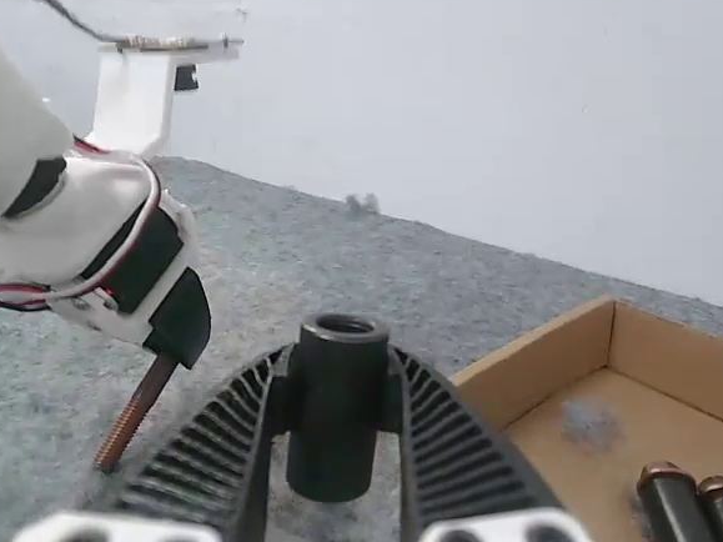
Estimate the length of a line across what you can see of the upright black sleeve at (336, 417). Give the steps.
Actual span ≈ 3.9 cm
Edge pixels: (335, 501), (339, 314)
Apparent span = sqrt((339 - 335)^2 + (501 - 314)^2) = 187 px
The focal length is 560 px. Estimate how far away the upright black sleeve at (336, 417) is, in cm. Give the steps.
Distance = focal length * actual span / apparent span = 560 * 3.9 / 187 = 11.7 cm
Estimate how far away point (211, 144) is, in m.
0.671
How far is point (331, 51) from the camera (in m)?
0.535
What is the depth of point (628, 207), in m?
0.409
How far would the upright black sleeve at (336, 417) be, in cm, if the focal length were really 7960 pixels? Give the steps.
Distance = focal length * actual span / apparent span = 7960 * 3.9 / 187 = 166.0 cm
